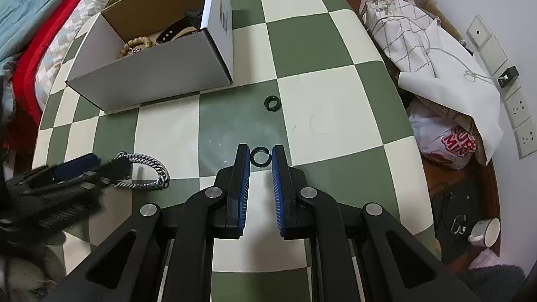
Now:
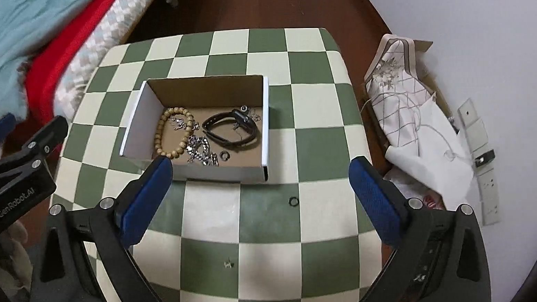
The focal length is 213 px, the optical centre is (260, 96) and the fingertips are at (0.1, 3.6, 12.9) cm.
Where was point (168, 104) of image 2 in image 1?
[127, 36]
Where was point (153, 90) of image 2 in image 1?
[107, 20]
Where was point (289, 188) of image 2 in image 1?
[265, 87]
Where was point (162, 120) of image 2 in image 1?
[121, 53]
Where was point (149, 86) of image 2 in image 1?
[102, 17]
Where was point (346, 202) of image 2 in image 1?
[353, 99]
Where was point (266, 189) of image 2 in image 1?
[234, 94]
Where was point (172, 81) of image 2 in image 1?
[123, 1]
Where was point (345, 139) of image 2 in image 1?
[333, 25]
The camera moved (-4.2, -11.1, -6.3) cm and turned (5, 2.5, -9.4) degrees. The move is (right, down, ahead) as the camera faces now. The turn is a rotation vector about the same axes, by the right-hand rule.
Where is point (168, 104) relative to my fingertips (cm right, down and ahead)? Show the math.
In image 1: (127, 36)
Lens distortion: too large to triangulate
Depth ≈ 33.0 cm
Right of the camera ≈ -15.2 cm
Down from the camera ≈ 1.3 cm
Offset = (right, down, depth) - fingertips = (-15.2, 1.3, 33.0) - (0.1, 3.6, 12.9) = (-15.3, -2.3, 20.1) cm
Is that point where the fingertips would close? no
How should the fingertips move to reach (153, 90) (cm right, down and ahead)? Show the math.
In image 1: (107, 20)
Lens distortion: too large to triangulate
Depth ≈ 30.1 cm
Right of the camera ≈ -16.7 cm
Down from the camera ≈ -1.0 cm
Offset = (right, down, depth) - fingertips = (-16.7, -1.0, 30.1) - (0.1, 3.6, 12.9) = (-16.8, -4.6, 17.2) cm
Is that point where the fingertips would close? no
